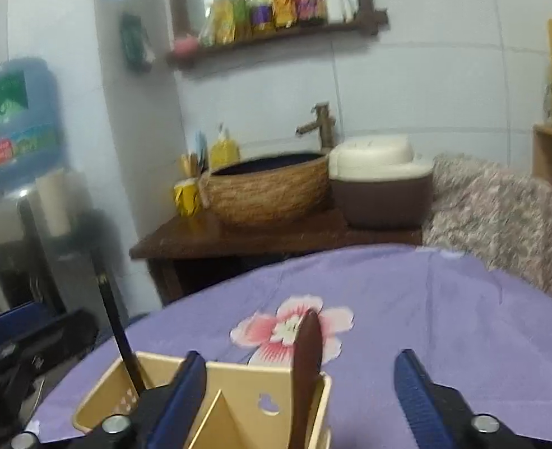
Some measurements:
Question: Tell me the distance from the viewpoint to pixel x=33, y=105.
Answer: Approx. 77.4 centimeters.

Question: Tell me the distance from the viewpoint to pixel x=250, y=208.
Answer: Approx. 83.8 centimeters.

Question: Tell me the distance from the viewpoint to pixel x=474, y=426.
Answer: Approx. 6.4 centimeters.

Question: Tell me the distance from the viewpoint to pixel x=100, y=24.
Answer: Approx. 80.3 centimeters.

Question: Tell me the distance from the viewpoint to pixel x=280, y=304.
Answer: Approx. 50.8 centimeters.

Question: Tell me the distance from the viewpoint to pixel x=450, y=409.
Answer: Approx. 7.3 centimeters.

